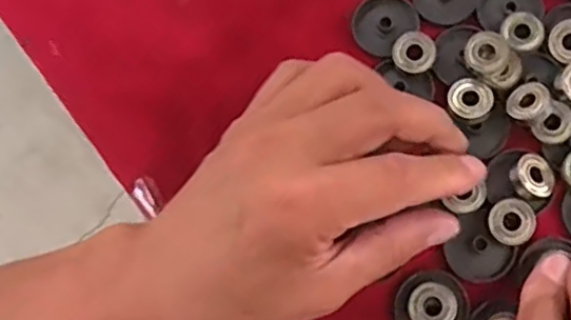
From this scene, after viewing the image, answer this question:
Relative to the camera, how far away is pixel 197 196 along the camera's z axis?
284 millimetres

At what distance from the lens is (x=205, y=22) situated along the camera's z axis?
0.366 meters

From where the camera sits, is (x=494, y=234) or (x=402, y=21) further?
(x=402, y=21)

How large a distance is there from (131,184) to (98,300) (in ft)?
0.284

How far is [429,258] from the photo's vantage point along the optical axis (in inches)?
12.53

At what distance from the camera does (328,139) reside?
0.849ft

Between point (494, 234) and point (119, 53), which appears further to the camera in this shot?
point (119, 53)

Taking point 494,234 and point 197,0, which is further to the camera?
point 197,0

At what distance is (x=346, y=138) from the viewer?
26.1 centimetres

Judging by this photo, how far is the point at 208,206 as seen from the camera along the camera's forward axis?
0.275m

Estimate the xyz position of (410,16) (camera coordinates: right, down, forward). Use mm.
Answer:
(63, -73, 347)

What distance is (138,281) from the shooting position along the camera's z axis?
0.923 ft

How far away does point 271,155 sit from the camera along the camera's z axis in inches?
10.15

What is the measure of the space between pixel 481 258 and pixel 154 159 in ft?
0.540

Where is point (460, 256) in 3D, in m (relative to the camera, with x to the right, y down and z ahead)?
(0.081, 0.045, 0.316)

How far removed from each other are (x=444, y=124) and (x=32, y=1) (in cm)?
22.9

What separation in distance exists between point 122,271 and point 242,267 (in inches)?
2.20

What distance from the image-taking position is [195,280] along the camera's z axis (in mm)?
266

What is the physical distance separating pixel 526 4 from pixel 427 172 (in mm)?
131

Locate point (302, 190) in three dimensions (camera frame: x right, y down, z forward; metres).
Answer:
(0.007, 0.010, 0.243)

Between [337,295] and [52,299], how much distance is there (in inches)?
4.28
